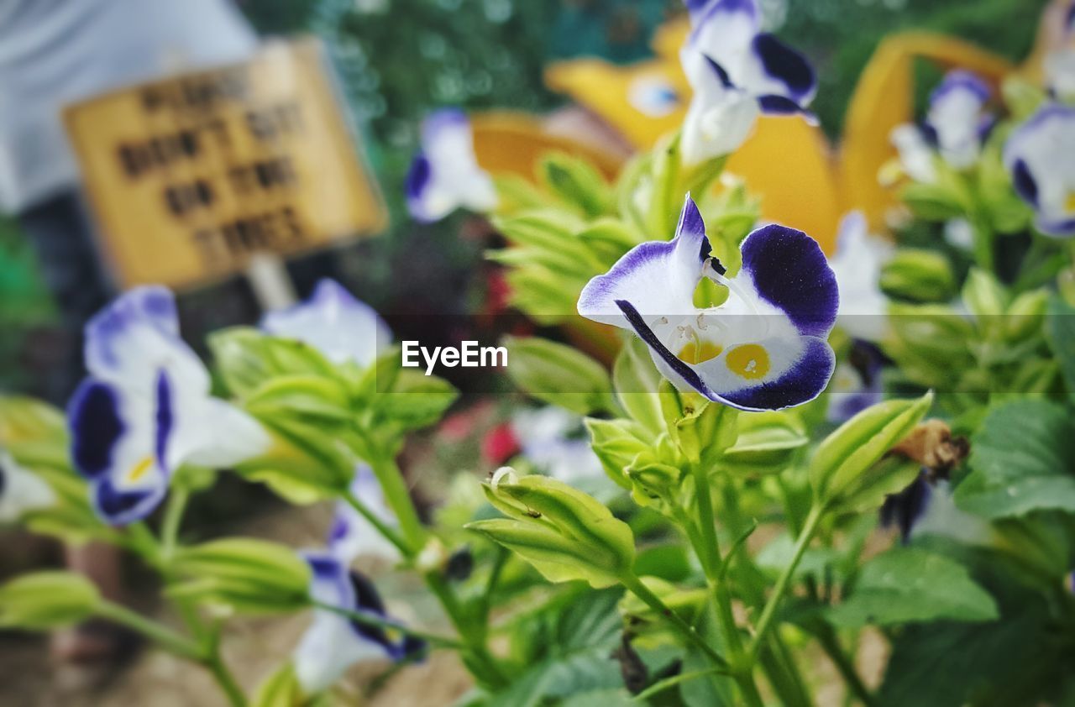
> In this image, is pixel (722, 286) over 7 inches away from the camera?
nope
> Checking: how far is the flower bud at (557, 530) from the white flower at (148, 410)? Measure in inches. Answer in a sentence.
The estimated distance from the white flower at (148, 410) to the flower bud at (557, 530) is 2.7 inches.
> Between pixel (868, 381) and the green leaf at (913, 591), what's the distance? Measure in inches. Answer in a sentence.
The direct distance between pixel (868, 381) and the green leaf at (913, 591) works out to 1.5 inches.
> If I'm looking through this camera, how far away is the white flower at (148, 410)? Measure in inches. Answer in a sentence.
The white flower at (148, 410) appears at a camera distance of 7.4 inches.
> Checking: how far is the green leaf at (913, 591) from my camera right now? Measure in inches. Answer in a sentence.
From where the picture was taken, the green leaf at (913, 591) is about 6.5 inches away.
> How far does the flower bud at (557, 530) lie from the point of view of this shot? Measure in inches. Answer in a sentence.
The range from the camera to the flower bud at (557, 530) is 5.9 inches.
> Depth to pixel (1055, 589), please. Measure in inches. Tell me briefly.
The camera sees pixel (1055, 589) at a depth of 7.4 inches.
